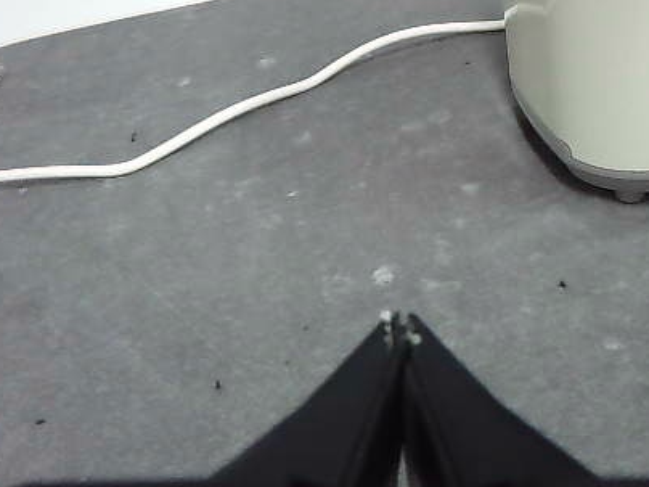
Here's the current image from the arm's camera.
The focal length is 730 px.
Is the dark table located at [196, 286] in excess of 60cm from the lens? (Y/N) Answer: N
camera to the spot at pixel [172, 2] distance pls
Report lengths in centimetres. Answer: 73.1cm
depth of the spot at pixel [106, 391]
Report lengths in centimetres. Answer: 31.6cm
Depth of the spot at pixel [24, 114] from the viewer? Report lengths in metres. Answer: 0.586m
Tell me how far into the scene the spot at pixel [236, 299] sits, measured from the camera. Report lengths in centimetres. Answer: 34.3cm
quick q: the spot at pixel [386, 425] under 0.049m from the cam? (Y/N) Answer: N
